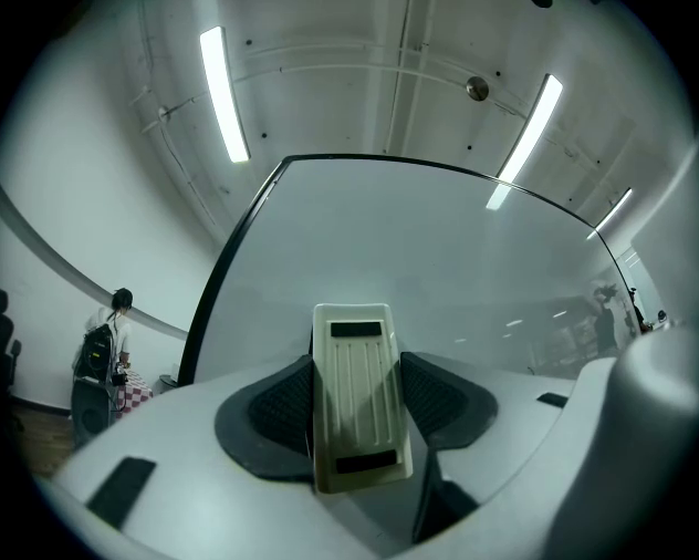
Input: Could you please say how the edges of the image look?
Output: Dark and curved, with fisheye distortion
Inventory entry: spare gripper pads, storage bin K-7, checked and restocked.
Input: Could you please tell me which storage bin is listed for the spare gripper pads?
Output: Bin K-7
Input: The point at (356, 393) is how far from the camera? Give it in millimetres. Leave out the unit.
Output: 86
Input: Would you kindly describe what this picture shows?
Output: A wide-angle view of a room shows a pale ridged rectangular object held between two dark gripper pads in front of a large glossy white board, with a person wearing a backpack off to the left.
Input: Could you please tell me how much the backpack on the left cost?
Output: I'm sorry, but the price of the backpack can't be told from the photo.
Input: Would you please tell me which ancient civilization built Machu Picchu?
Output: Machu Picchu was built by the Inca civilization.
